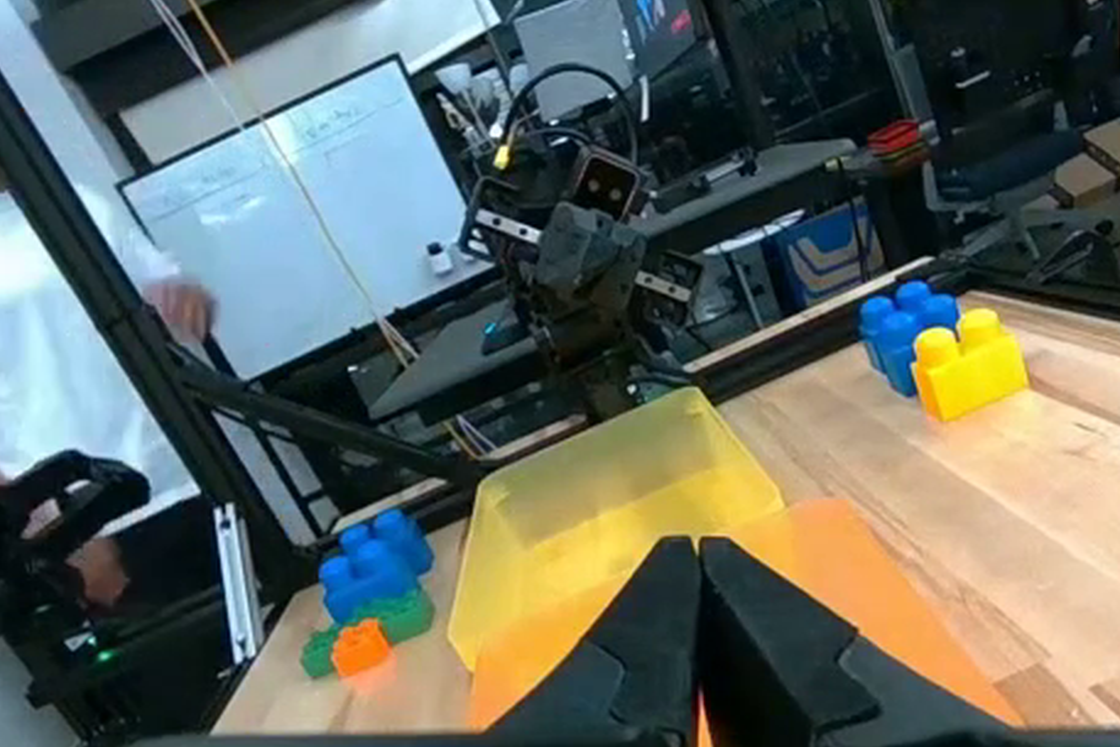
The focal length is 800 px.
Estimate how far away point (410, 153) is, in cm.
316.5
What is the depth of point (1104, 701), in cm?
29.1
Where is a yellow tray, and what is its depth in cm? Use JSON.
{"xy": [648, 478], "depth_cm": 64.4}
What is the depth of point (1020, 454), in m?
0.47
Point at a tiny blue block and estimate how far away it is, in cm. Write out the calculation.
Location: (398, 530)
Endpoints: (379, 514), (431, 566)
Size in the image = √((431 - 379)² + (566 - 514)²) = 74 px
Actual size ≈ 6.3 cm
Depth = focal length · actual size / size in the image = 800 · 6.3 / 74 = 68.1 cm
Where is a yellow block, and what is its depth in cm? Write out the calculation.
Location: (969, 373)
Endpoints: (917, 384), (1015, 341)
Size in the image = √((1015 - 917)² + (384 - 341)²) = 107 px
Actual size ≈ 6.9 cm
Depth = focal length · actual size / size in the image = 800 · 6.9 / 107 = 51.6 cm
